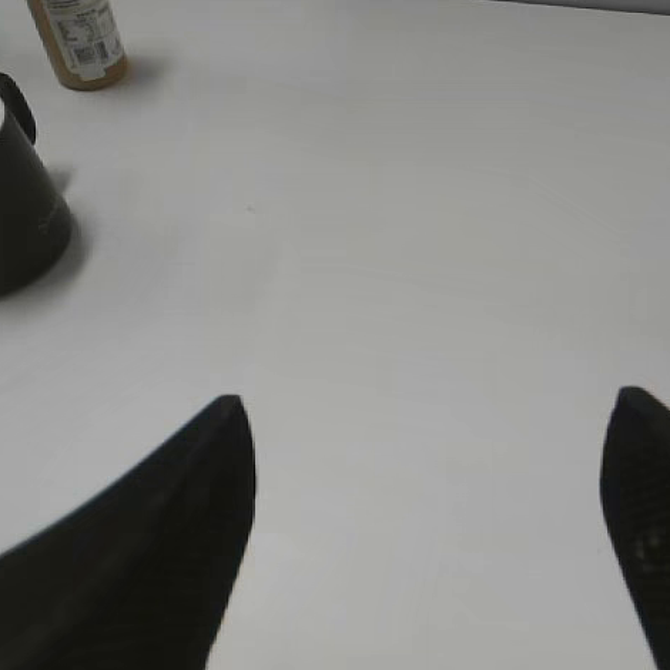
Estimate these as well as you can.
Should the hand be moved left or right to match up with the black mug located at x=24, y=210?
left

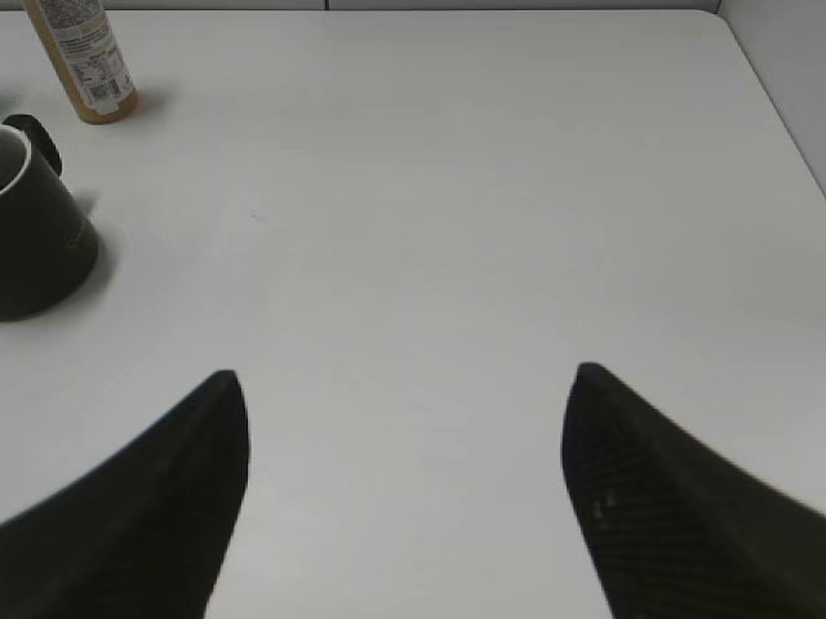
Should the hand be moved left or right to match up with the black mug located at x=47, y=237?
left

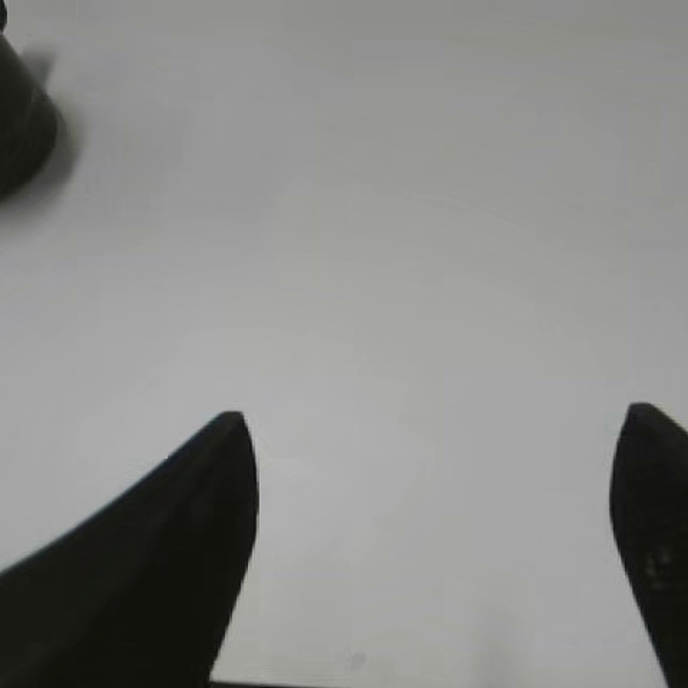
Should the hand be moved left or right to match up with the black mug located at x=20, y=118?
left

